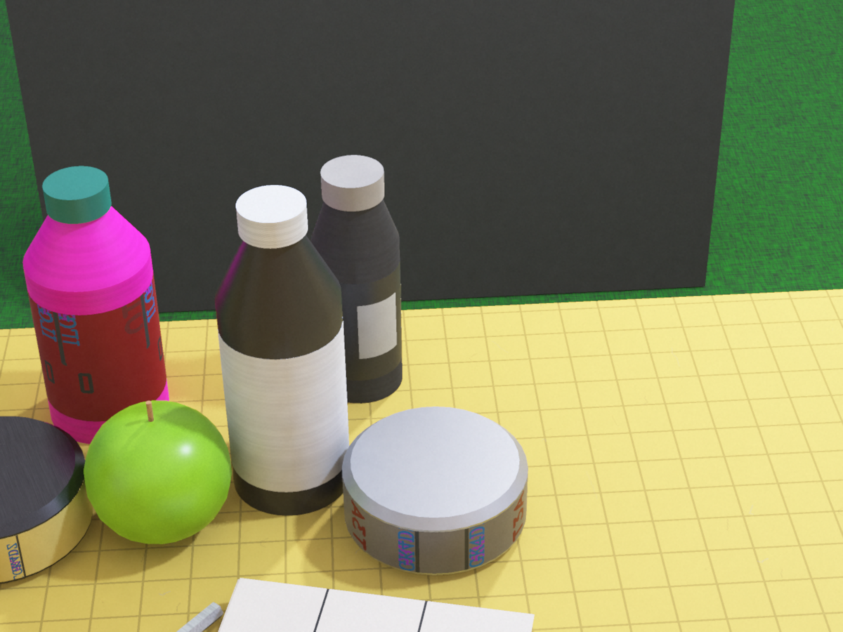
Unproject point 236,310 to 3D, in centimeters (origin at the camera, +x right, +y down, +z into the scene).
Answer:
(-8.0, -0.2, 73.1)

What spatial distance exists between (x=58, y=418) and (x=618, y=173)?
1425 mm

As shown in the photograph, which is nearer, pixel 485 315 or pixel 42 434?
pixel 42 434

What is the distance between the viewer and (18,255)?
2.377m

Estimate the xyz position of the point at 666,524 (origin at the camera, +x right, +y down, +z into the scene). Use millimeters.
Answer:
(114, 97, 782)

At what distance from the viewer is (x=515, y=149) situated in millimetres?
2141

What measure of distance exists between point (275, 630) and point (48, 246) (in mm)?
211

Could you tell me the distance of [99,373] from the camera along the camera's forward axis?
80.8 centimetres

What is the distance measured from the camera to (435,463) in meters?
0.766

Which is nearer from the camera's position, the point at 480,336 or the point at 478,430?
the point at 478,430

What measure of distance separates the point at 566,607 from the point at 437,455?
0.091m

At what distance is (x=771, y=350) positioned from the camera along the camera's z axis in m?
0.889

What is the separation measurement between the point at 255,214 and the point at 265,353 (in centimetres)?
6.3

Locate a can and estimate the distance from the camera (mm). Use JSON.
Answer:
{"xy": [435, 490], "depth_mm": 751}

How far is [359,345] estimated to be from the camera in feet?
2.741

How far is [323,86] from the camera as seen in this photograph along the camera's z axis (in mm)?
2071

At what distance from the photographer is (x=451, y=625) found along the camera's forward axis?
2.341 ft

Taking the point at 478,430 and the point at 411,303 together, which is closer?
the point at 478,430
